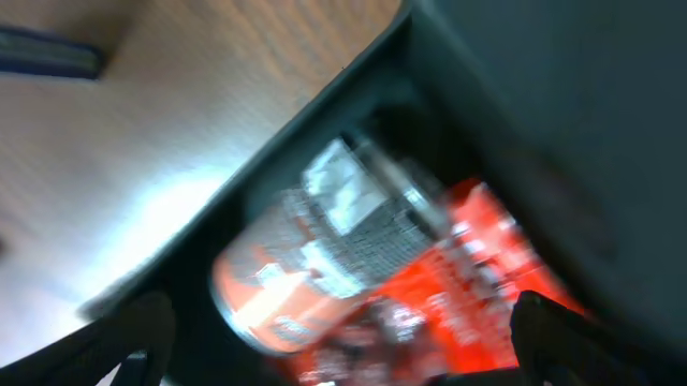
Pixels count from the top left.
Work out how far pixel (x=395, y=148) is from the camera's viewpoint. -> Roughly 8.0 in
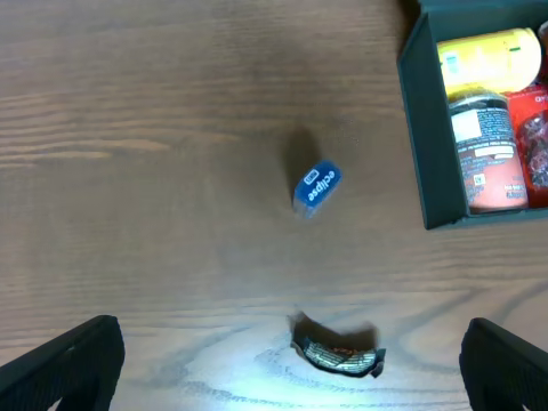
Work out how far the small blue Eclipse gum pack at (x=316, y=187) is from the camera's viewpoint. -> Roughly 11.2 in
